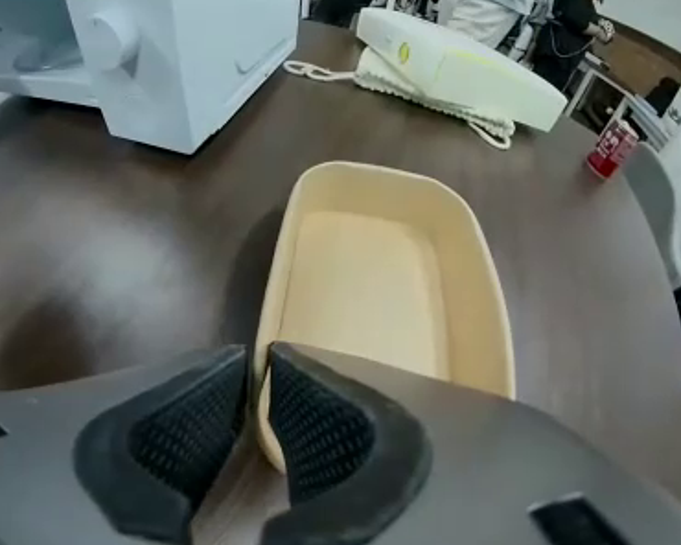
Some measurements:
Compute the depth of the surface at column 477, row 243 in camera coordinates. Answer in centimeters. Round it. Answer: About 17 centimeters.
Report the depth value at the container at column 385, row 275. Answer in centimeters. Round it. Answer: About 18 centimeters.
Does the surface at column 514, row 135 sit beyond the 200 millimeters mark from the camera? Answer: Yes.
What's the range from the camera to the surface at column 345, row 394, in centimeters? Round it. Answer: About 8 centimeters.
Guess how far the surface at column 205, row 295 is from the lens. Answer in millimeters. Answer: About 152 millimeters.
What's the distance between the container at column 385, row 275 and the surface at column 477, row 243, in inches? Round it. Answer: About 2 inches.
